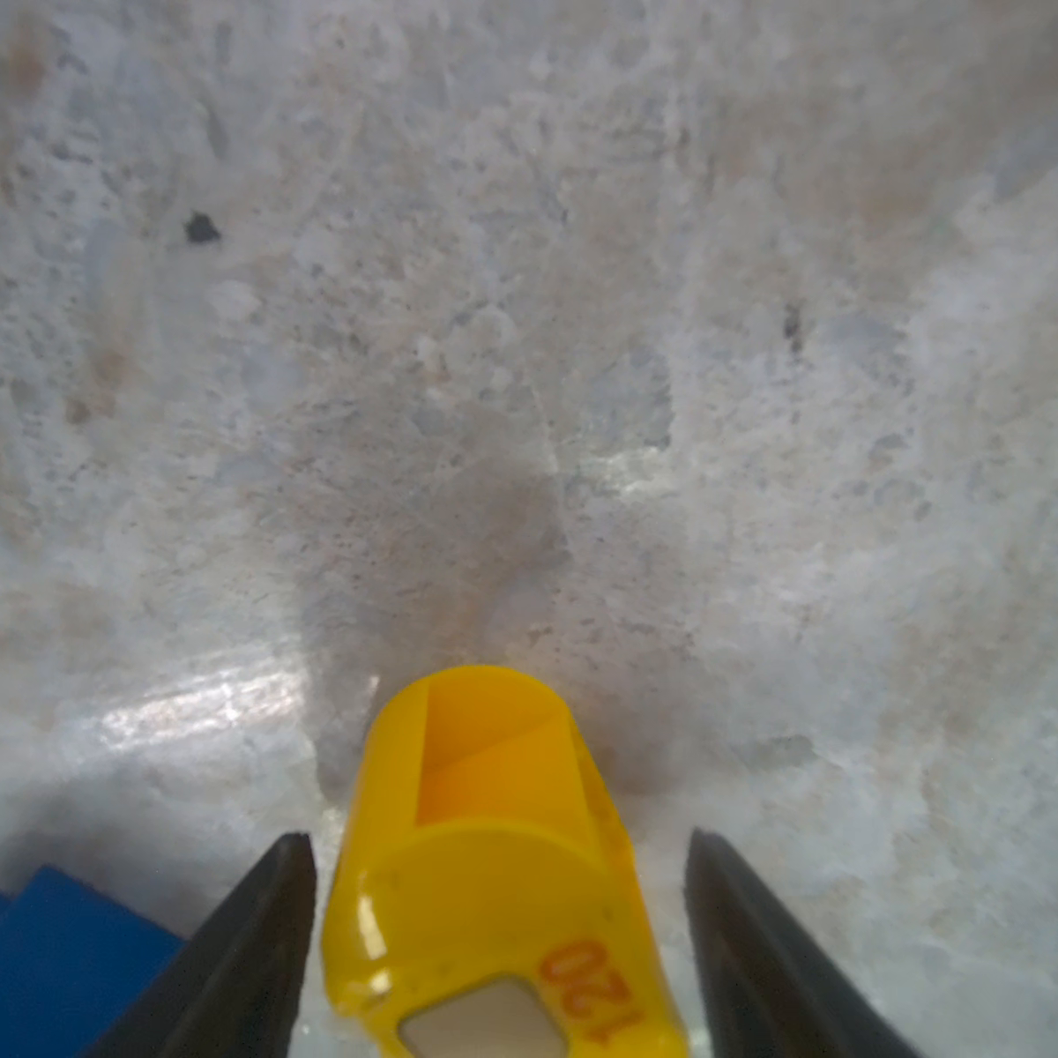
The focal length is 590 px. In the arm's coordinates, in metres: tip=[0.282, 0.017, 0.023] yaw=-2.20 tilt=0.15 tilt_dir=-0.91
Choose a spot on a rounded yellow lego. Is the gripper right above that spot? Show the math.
Rounded yellow lego: pixel (488, 949)
Spot straight below the gripper: (495, 868)
Offset right in the picture: about -0.001 m
Offset up in the picture: about 0.007 m (measured in the arm's xy plane; from this camera angle, the point appears below the landing spot)
Picture right, in the arm's axes = (cos(yaw), sin(yaw)) = (cos(-2.20), sin(-2.20)) = (-0.589, -0.808)
Picture up, in the arm's axes = (-sin(yaw), cos(yaw)) = (0.808, -0.589)
Move = offset right * picture right + offset up * picture up = -0.001 * (-0.589, -0.808) + 0.007 * (0.808, -0.589) = (0.006, -0.003) m
New position = tip + move = (0.282, 0.017) + (0.006, -0.003) = (0.288, 0.014) m
Distance to move = sqrt(0.006^2 + (-0.003)^2) = 0.007 m
Lined up (within 0.02 m)? 0.007 < 0.02, so yes
